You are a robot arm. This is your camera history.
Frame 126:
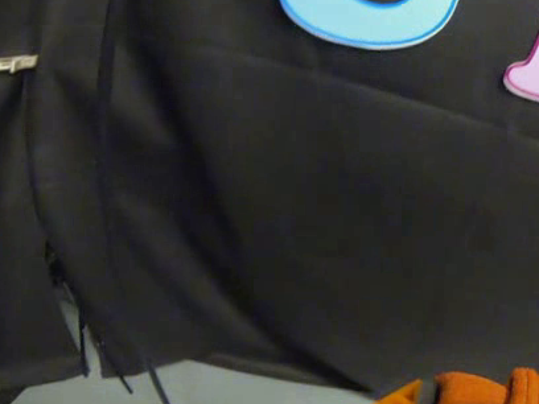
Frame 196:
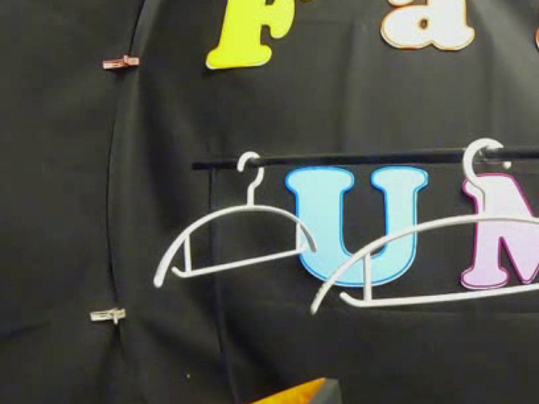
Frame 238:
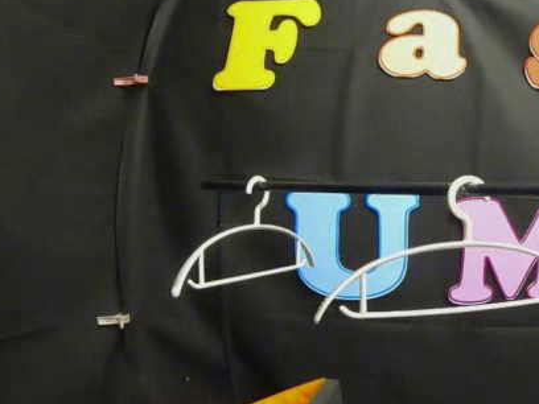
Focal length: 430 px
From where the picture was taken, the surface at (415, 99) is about 1023 mm away.
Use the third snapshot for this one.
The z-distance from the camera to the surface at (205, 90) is 1190 mm.
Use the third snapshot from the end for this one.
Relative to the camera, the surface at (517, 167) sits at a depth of 555 mm.
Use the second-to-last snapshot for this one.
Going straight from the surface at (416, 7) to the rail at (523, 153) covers 777 mm.
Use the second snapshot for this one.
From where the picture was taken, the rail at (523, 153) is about 376 mm away.
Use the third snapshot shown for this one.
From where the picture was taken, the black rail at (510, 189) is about 445 mm away.
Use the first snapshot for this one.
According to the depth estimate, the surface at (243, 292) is 888 mm from the camera.
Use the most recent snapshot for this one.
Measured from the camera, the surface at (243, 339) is 1090 mm away.
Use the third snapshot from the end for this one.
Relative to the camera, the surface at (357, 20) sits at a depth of 561 mm.
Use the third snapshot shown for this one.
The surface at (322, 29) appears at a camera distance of 1115 mm.
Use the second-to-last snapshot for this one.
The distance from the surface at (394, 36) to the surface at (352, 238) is 582 mm.
